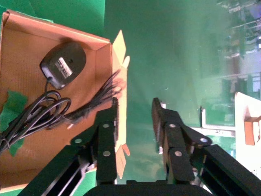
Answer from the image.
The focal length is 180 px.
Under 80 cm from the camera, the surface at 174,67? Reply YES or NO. NO.
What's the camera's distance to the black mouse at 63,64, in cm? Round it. 28 cm.
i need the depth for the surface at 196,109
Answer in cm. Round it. 225 cm.
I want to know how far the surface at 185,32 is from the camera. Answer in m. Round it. 2.17 m.
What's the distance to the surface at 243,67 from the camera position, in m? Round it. 3.53 m.
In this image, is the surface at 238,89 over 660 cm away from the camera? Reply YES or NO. NO.
